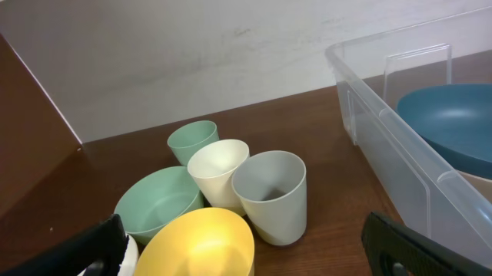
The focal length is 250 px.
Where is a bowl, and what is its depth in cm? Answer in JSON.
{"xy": [202, 245], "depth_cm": 29.1}
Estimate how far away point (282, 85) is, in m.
0.602
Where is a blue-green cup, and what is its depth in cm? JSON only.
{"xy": [197, 134], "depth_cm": 41.0}
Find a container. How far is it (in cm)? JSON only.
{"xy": [434, 53], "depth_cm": 38.8}
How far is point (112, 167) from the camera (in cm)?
53.8
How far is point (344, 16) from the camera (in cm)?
51.9
